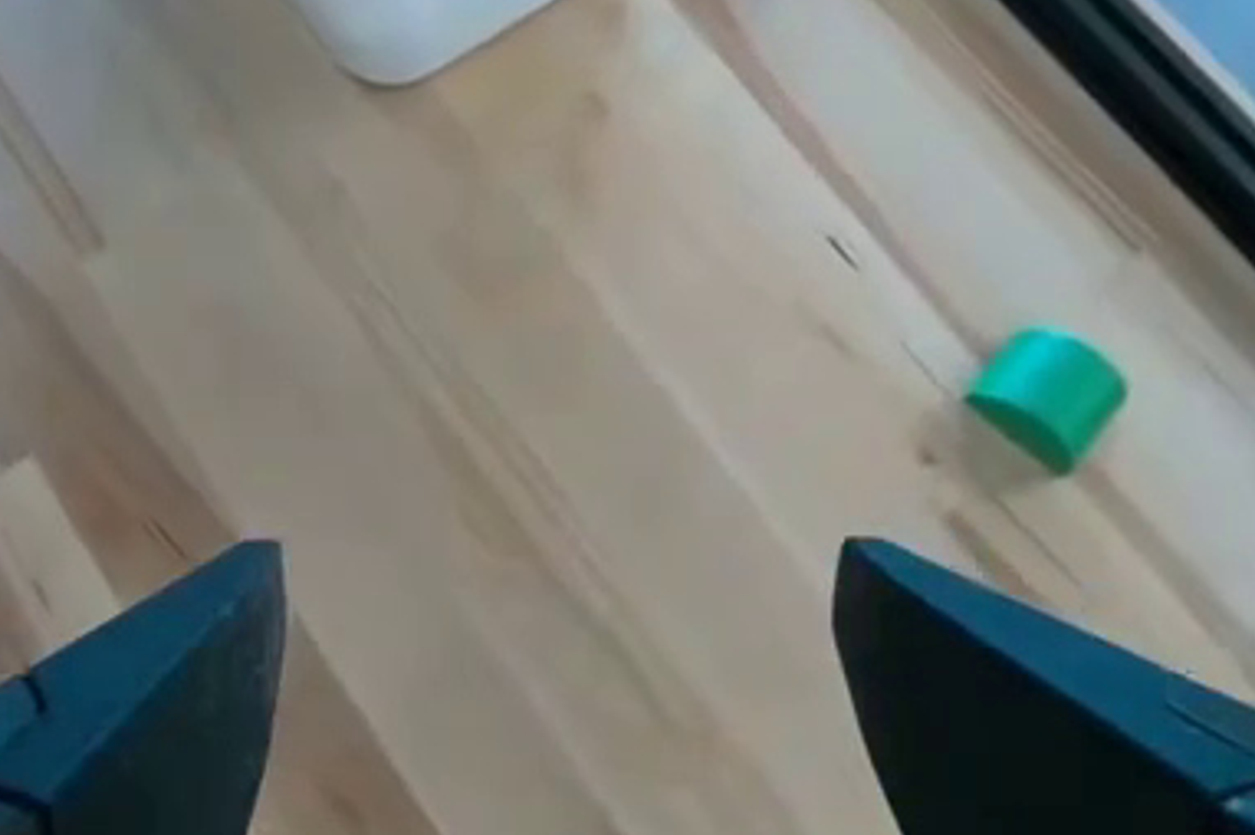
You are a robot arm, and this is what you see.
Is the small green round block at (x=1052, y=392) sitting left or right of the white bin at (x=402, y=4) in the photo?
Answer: right
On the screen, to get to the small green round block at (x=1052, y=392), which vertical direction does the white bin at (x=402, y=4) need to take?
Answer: down
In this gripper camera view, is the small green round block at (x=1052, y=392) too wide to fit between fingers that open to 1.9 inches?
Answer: no
